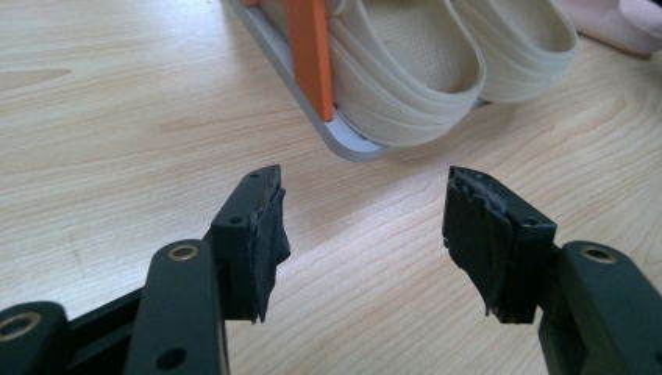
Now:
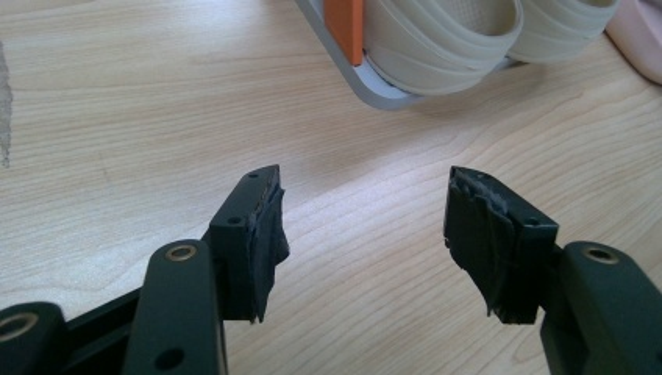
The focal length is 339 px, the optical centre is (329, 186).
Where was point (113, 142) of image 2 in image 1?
[84, 222]
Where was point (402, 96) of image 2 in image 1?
[374, 148]
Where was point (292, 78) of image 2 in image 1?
[265, 137]
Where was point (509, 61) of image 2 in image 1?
[480, 101]
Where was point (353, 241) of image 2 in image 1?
[331, 303]
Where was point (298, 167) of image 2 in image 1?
hidden
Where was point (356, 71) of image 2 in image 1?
[328, 127]
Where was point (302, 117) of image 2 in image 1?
hidden
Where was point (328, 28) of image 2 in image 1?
[299, 85]
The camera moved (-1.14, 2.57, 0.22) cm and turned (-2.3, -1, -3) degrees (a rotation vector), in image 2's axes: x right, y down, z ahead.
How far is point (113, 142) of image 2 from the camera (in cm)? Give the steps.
Match in image 1: (84, 222)
Lens distortion: small
Without the rotation = (84, 222) rotated by (2.3, 1, 3) degrees = (92, 195)
Disparity in y = 195 − 142 = 53 px
Pixels from centre = 195 − 186 = 9 px
Depth = (focal length × move down − pixels from centre × move ahead) / disparity = (339 × 2.57 − 9 × 0.22) / 53 = (871.23 − 1.98) / 53 = 869.25 / 53 = 16.4 cm
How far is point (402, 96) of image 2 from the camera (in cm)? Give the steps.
Match in image 1: (374, 148)
Lens distortion: small
Without the rotation = (374, 148) rotated by (2.3, 1, 3) degrees = (383, 137)
Disparity in y = 137 − 96 = 41 px
Pixels from centre = 137 − 186 = -49 px
Depth = (focal length × move down − pixels from centre × move ahead) / disparity = (339 × 2.57 − (-49) × 0.22) / 41 = (871.23 − (-10.78)) / 41 = 882.01 / 41 = 21.5 cm
